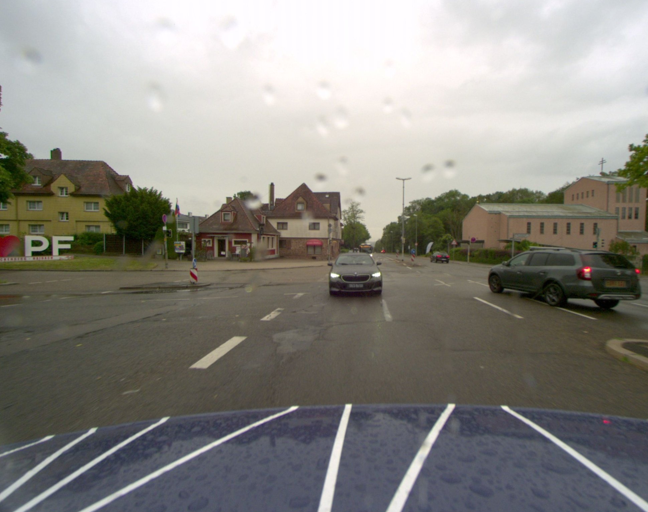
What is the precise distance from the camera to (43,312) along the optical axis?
902 cm

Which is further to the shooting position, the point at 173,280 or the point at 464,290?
the point at 173,280

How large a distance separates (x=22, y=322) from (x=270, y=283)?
8988mm

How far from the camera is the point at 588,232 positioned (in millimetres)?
54009

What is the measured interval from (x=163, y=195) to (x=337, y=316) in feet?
97.7

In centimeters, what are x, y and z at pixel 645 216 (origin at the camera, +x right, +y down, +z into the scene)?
(6417, -785, 5519)

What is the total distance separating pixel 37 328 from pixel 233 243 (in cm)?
2880

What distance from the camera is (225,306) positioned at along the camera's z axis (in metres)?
9.70

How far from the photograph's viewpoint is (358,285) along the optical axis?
1129cm

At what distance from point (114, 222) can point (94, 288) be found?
62.3 feet

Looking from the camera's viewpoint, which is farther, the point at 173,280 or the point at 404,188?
the point at 404,188

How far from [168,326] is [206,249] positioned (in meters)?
24.8

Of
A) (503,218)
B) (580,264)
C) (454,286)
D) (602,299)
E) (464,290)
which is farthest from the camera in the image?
(503,218)

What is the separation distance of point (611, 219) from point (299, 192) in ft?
193

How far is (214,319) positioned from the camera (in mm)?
7880

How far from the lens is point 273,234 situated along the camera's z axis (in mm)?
41694

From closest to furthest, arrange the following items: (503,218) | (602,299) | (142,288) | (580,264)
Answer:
(602,299)
(580,264)
(142,288)
(503,218)

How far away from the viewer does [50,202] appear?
3687cm

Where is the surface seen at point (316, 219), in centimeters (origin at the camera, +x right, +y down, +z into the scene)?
(-85, -517, 4373)

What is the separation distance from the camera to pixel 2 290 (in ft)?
43.5

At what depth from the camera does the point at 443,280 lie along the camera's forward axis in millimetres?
14613

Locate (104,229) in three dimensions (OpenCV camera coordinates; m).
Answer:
(-24.72, -3.00, 37.00)

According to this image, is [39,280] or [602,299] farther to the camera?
[39,280]
